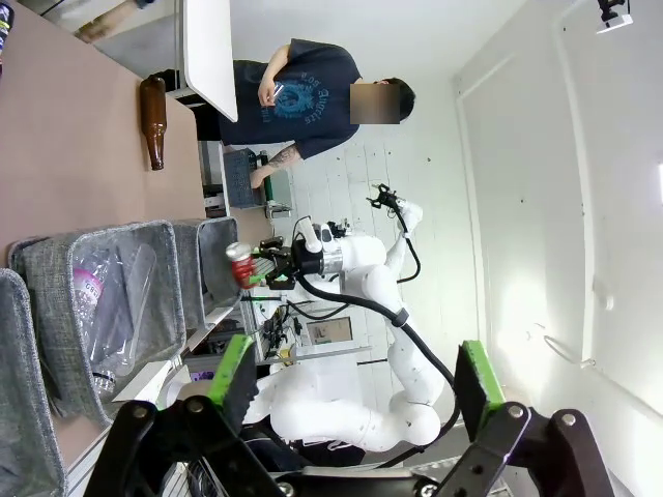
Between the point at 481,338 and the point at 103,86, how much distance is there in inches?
154.60

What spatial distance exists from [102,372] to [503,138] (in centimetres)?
300.9

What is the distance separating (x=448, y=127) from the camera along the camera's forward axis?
139.68 inches

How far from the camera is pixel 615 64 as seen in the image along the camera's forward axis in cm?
127.5

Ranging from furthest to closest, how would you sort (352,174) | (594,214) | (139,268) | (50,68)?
(352,174) > (594,214) > (139,268) > (50,68)

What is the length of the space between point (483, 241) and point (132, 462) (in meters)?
3.707

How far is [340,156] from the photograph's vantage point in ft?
11.677

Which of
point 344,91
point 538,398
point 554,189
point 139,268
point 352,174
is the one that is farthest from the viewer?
point 352,174

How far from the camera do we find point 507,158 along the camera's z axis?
2.697 meters

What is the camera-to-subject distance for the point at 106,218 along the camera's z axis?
1.754ft

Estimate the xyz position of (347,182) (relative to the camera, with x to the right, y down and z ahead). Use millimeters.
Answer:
(156, -694, 3596)

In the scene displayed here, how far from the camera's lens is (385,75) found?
3241 millimetres

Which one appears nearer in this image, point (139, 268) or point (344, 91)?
point (139, 268)

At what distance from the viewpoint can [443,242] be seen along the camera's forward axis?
3665 millimetres

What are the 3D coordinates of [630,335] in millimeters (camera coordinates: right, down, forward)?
(1568, 429, 1489)

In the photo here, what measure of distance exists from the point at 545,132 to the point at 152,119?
2.307 m

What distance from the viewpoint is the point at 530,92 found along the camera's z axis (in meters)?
2.137

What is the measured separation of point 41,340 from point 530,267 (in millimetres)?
2887

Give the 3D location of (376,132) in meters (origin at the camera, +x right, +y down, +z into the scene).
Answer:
(0.442, -1.199, 3.535)

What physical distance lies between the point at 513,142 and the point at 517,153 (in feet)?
0.347

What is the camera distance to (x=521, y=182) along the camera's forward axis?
252.8cm

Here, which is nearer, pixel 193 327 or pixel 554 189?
pixel 193 327

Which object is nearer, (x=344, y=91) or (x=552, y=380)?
(x=344, y=91)
